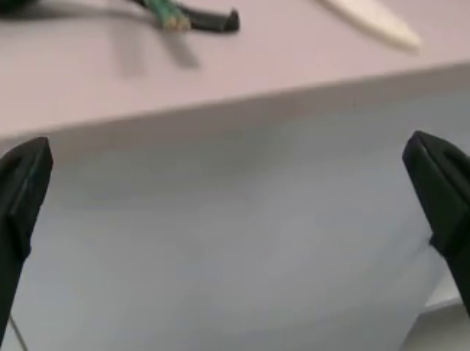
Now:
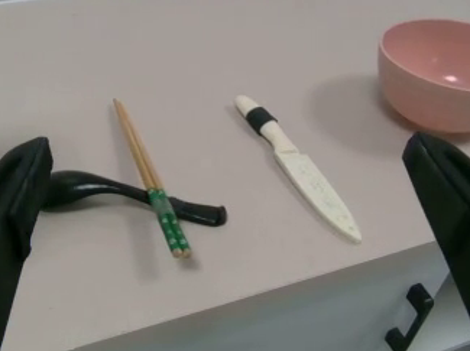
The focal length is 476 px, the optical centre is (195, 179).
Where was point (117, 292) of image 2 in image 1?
[88, 85]
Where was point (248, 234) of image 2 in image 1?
[266, 42]
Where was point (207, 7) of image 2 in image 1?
out of view
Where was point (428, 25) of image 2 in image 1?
out of view
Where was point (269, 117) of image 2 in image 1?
out of view
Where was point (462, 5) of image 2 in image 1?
out of view
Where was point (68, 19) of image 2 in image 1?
out of view
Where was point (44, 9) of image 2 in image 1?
out of view
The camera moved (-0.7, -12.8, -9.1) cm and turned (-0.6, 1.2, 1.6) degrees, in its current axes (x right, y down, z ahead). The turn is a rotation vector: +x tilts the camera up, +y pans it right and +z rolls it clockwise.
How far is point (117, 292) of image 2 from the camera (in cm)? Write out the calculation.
Same point in image 1: (88, 85)
Lens distortion: small
With the camera's turn undone = (88, 85) rotated by (0.6, -1.2, -1.6) degrees = (75, 83)
Disparity in y = 83 − 292 = -209 px
Pixels from centre = 83 − 179 = -96 px
Depth = (focal length × move down − pixels from centre × move ahead) ÷ disparity = (476 × (-12.8) − (-96) × (-9.1)) ÷ (-209) = (-6092.8 − 873.6) ÷ (-209) = -6966.4 ÷ (-209) = 33.3 cm
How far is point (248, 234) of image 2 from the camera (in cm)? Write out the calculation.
Same point in image 1: (266, 42)
Lens distortion: small
With the camera's turn undone = (266, 42) rotated by (0.6, -1.2, -1.6) degrees = (252, 35)
Disparity in y = 35 − 234 = -199 px
Pixels from centre = 35 − 179 = -144 px
Depth = (focal length × move down − pixels from centre × move ahead) ÷ disparity = (476 × (-12.8) − (-144) × (-9.1)) ÷ (-199) = (-6092.8 − 1310.4) ÷ (-199) = -7403.2 ÷ (-199) = 37.2 cm
